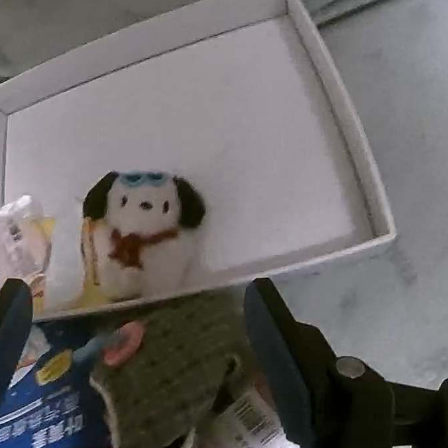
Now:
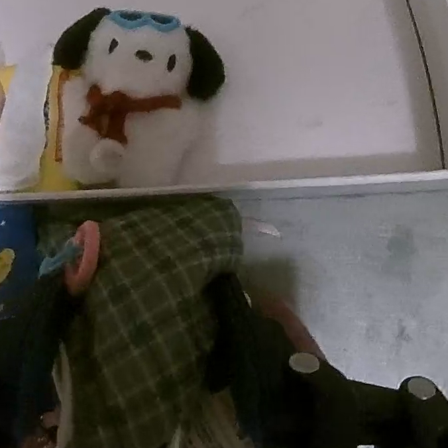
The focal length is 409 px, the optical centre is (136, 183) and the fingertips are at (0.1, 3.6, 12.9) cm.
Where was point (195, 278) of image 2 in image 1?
[200, 348]
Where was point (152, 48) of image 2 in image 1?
[151, 199]
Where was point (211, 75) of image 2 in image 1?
[196, 209]
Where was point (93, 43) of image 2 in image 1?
[110, 200]
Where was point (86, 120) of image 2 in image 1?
[113, 256]
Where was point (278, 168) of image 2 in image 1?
[253, 265]
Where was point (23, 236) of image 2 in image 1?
[78, 339]
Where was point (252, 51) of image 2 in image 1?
[224, 183]
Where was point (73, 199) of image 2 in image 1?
[111, 309]
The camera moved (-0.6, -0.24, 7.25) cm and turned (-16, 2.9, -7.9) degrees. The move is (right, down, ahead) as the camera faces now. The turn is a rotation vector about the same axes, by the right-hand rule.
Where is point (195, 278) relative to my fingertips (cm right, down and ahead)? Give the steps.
In image 1: (200, 348)
Lens distortion: too large to triangulate
Depth ~ 10.7 cm
Right of the camera = (x - centre x) * depth / focal length = (195 - 136) * 10.7 / 409 = 1.5 cm
Down from the camera = (y - centre y) * depth / focal length = (278 - 183) * 10.7 / 409 = 2.5 cm
Offset = (right, down, depth) - fingertips = (1.5, 2.5, 10.7) - (0.1, 3.6, 12.9) = (1.4, -1.1, -2.2) cm
Is that point where the fingertips would close? maybe
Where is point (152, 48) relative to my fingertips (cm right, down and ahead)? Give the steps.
In image 1: (151, 199)
Lens distortion: too large to triangulate
Depth ~ 15.6 cm
Right of the camera ~ 0.6 cm
Down from the camera ~ -5.4 cm
Offset = (right, down, depth) - fingertips = (0.6, -5.4, 15.6) - (0.1, 3.6, 12.9) = (0.5, -9.0, 2.7) cm
Is that point where the fingertips would close? no
